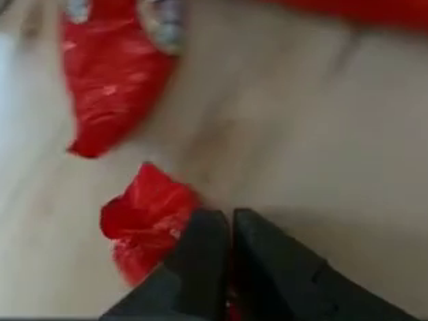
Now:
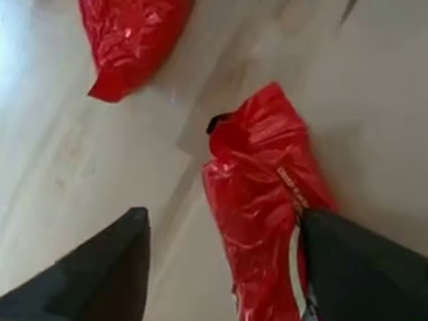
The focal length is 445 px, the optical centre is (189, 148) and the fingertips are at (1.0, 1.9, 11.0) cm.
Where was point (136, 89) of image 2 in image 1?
[116, 145]
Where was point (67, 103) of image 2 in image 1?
[44, 156]
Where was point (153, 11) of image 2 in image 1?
[137, 70]
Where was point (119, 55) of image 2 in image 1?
[100, 112]
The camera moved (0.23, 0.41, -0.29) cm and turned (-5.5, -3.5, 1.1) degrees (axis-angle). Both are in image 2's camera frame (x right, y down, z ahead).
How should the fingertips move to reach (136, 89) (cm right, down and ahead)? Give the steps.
Same point in image 1: (116, 145)
Lens distortion: small
With the camera's turn undone = (116, 145) rotated by (5.5, 3.5, -1.1) degrees = (143, 103)
Parallax in y = 103 - 89 = 14 px
Pixels from centre = 103 - 148 = -45 px
Depth = (focal length * move down - pixels from centre * move ahead) / parallax = (445 * 0.41 - (-45) * (-0.29)) / 14 = (182.45 - 13.05) / 14 = 169.4 / 14 = 12.1 cm
Right of the camera = (x - centre x) * depth / focal length = (136 - 189) * 12.1 / 445 = -1.4 cm
Down from the camera = (y - centre y) * depth / focal length = (89 - 148) * 12.1 / 445 = -1.6 cm
From the fingertips = (right, down, depth) - fingertips = (-1.4, -1.6, 12.1) - (1.0, 1.9, 11.0) = (-2.4, -3.5, 1.1) cm
Between the fingers? no
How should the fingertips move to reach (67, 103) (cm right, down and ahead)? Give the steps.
Same point in image 1: (44, 156)
Lens distortion: small
With the camera's turn undone = (44, 156) rotated by (5.5, 3.5, -1.1) degrees = (73, 116)
Parallax in y = 116 - 103 = 13 px
Pixels from centre = 116 - 148 = -32 px
Depth = (focal length * move down - pixels from centre * move ahead) / parallax = (445 * 0.41 - (-32) * (-0.29)) / 13 = (182.45 - 9.28) / 13 = 173.17 / 13 = 13.3 cm
Right of the camera = (x - centre x) * depth / focal length = (67 - 189) * 13.3 / 445 = -3.6 cm
Down from the camera = (y - centre y) * depth / focal length = (103 - 148) * 13.3 / 445 = -1.3 cm
From the fingertips = (right, down, depth) - fingertips = (-3.6, -1.3, 13.3) - (1.0, 1.9, 11.0) = (-4.6, -3.2, 2.3) cm
Between the fingers? no
